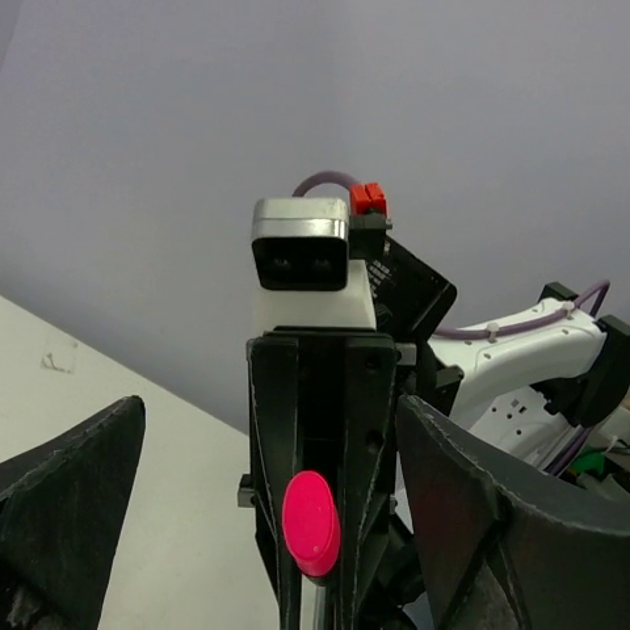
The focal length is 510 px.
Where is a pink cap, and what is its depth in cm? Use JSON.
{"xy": [310, 512], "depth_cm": 16.2}
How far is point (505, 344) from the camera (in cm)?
42.0
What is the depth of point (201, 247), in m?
0.81
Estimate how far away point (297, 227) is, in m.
0.21
